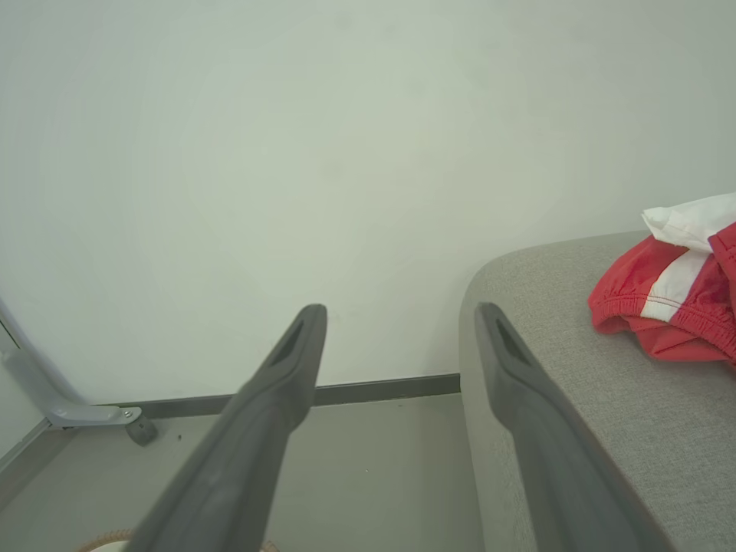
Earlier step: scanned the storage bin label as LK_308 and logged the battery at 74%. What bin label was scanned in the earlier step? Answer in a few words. The label was LK_308.
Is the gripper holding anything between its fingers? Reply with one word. No
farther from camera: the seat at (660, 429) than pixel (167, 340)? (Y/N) N
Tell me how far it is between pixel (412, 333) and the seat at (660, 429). approx. 48.6 cm
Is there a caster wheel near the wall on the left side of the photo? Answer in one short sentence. Yes, there is a caster wheel near the wall on the left.
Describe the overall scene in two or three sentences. Two grey gripper fingers reach into view in front of a plain pale wall and a grey floor. On the right is a rounded piece of grey fabric-covered furniture with a crumpled red and white cloth item on it. At the lower left, a metal leg with a caster wheel stands near the wall.
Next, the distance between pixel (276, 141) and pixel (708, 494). approx. 59.5 cm
